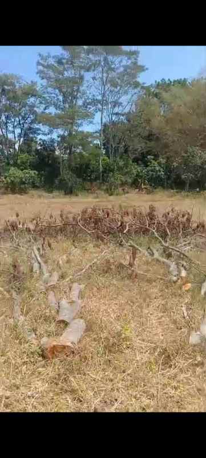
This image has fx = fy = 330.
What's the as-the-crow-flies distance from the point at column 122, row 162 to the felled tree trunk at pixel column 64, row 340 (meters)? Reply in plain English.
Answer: distance from the point at column 122, row 162 to the felled tree trunk at pixel column 64, row 340 is roughly 2.80 metres
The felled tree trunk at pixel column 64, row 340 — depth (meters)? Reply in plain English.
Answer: The depth of the felled tree trunk at pixel column 64, row 340 is 4.56 metres.
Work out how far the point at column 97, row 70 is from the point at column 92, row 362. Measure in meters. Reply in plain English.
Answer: The 3D distance between the point at column 97, row 70 and the point at column 92, row 362 comes to 4.18 metres.
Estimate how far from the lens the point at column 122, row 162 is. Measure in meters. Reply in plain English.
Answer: From the viewpoint of this photo, the point at column 122, row 162 is 5.14 metres away.
